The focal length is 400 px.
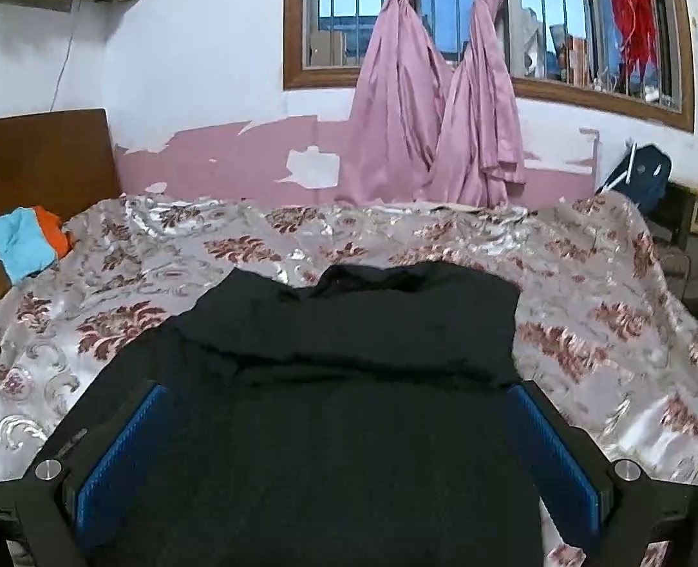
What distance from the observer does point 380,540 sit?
242 millimetres

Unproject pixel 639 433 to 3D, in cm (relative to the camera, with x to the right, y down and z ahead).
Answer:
(39.6, 20.5, 40.5)

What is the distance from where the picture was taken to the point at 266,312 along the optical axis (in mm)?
537

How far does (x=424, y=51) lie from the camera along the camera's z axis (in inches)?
49.21

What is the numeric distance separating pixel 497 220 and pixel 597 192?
1.820 feet

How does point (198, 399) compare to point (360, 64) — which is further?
point (360, 64)

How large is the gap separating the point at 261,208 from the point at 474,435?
110.0 centimetres

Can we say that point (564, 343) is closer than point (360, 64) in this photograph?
Yes

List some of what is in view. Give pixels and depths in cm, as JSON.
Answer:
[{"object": "black jacket", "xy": [332, 448], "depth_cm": 33.7}]

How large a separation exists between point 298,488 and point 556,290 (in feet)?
2.566

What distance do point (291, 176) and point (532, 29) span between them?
1164mm

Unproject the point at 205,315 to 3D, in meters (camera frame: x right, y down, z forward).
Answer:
(-0.209, 0.047, 0.553)

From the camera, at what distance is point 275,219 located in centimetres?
123.4

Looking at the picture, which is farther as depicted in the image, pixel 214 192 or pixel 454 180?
pixel 214 192

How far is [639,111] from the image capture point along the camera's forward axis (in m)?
1.192

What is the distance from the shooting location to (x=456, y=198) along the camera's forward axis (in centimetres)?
140.3

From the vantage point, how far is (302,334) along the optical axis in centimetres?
46.8

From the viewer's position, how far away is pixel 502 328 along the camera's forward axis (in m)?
0.500
